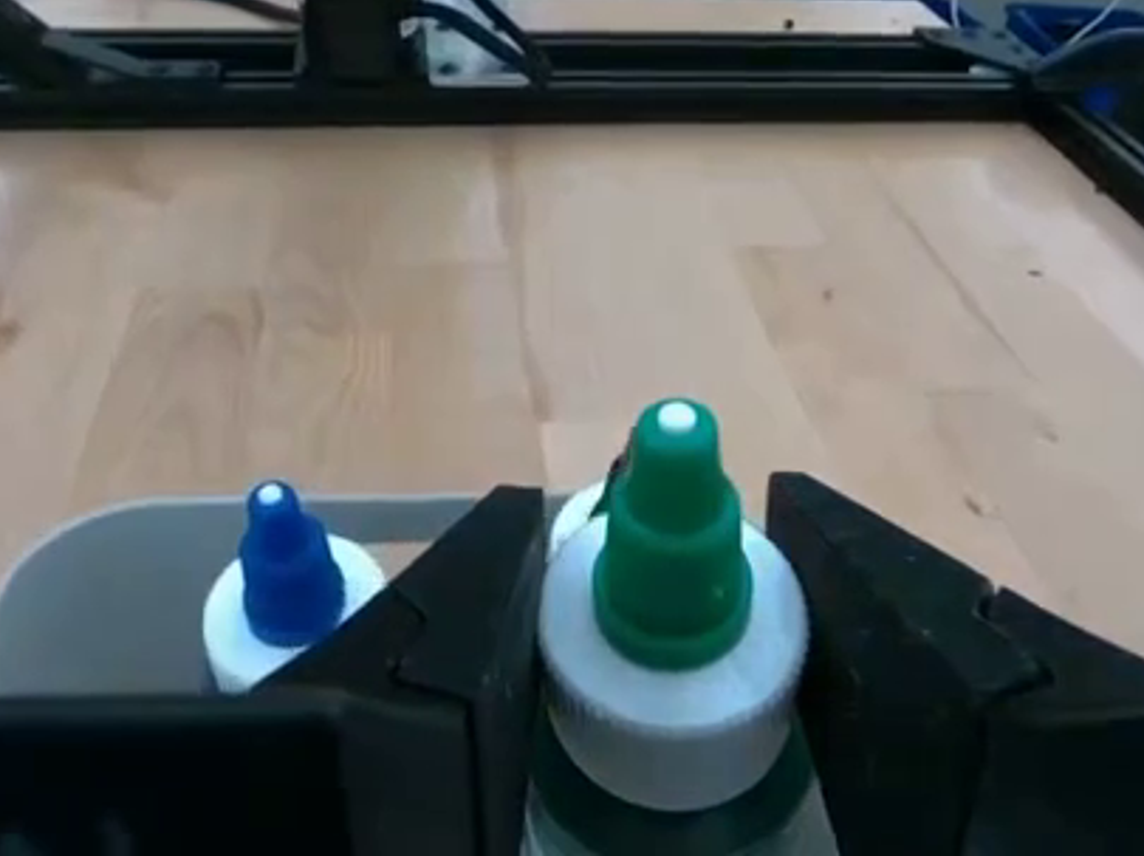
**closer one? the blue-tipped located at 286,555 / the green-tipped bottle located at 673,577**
The green-tipped bottle is nearer.

